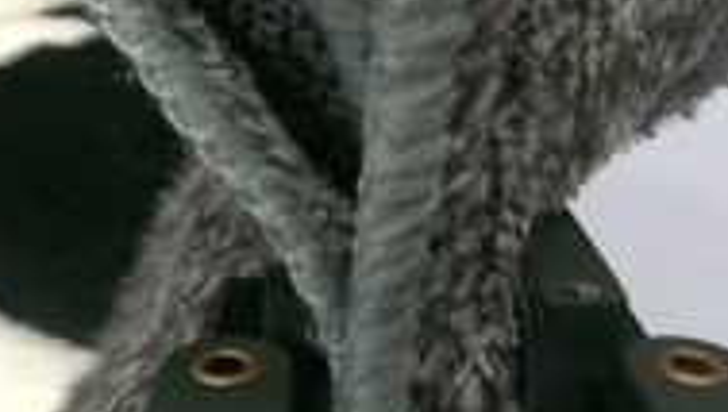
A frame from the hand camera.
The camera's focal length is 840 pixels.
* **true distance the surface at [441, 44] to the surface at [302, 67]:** 1.9 cm
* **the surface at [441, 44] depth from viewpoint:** 6.8 cm
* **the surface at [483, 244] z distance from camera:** 7.8 cm
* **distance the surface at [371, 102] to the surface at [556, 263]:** 2.5 cm
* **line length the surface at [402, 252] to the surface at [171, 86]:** 2.7 cm
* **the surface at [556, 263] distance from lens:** 8.1 cm
